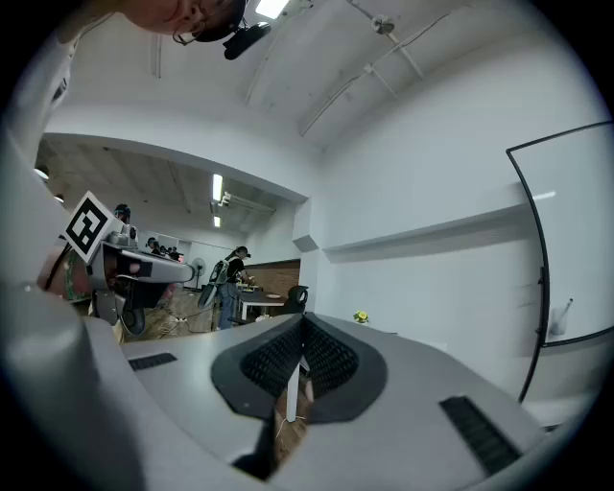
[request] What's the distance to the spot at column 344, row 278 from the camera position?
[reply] About 145.3 centimeters.
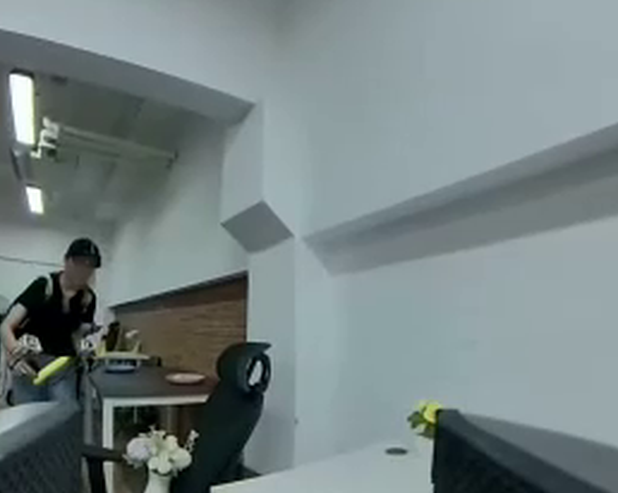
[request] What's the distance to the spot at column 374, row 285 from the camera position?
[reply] About 134.6 centimeters.
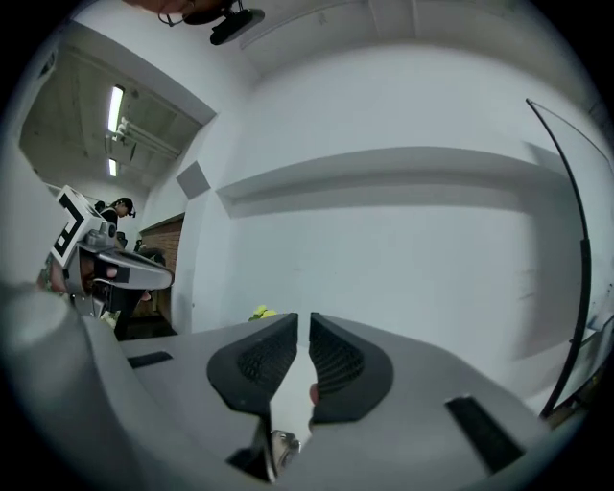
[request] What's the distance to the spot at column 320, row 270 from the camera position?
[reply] About 60.5 centimeters.
